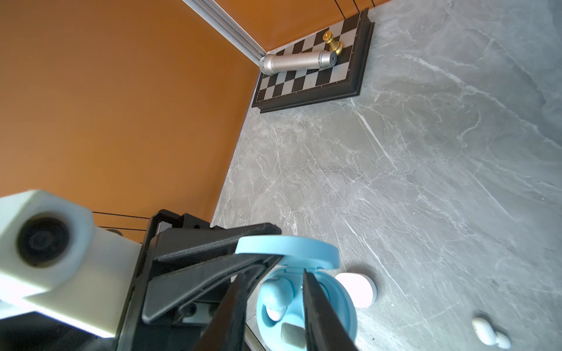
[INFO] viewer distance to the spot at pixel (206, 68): 64.2 cm
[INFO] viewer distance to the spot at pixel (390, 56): 36.7 cm
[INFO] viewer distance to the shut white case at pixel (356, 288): 28.4 cm
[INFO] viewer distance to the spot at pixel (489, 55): 26.9 cm
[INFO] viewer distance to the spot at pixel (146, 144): 56.6 cm
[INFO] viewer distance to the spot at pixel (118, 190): 54.1 cm
